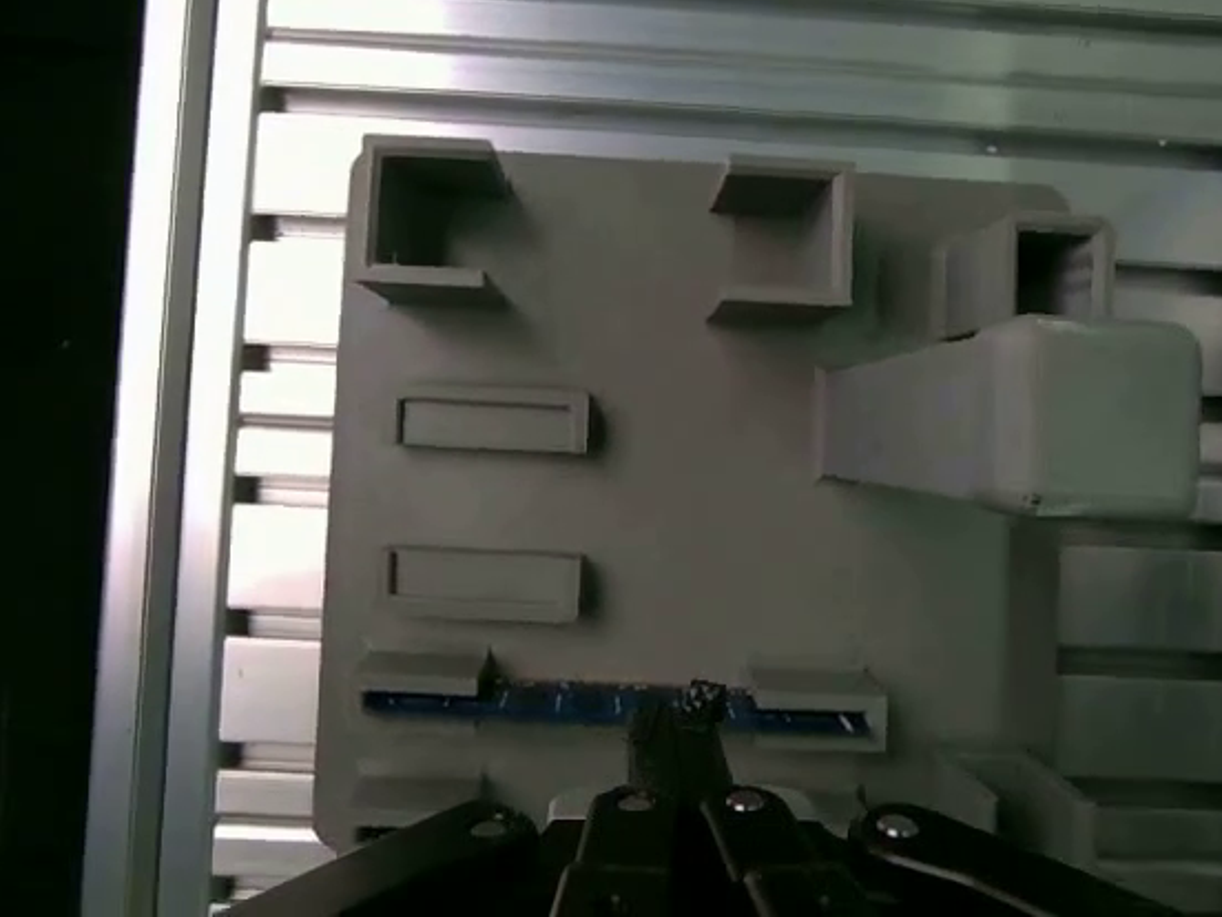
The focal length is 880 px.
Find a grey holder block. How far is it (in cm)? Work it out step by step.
Location: (1041, 417)
Opposite edges: (1006, 509), (1012, 319)
Size in pixels = sqrt((1012 - 1006)**2 + (509 - 319)**2) = 190 px
Real size ~ 2.7 cm
Distance = focal length * real size / size in pixels = 880 * 2.7 / 190 = 12.5 cm
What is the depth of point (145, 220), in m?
0.265
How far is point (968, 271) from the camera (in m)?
0.244
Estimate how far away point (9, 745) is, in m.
1.016
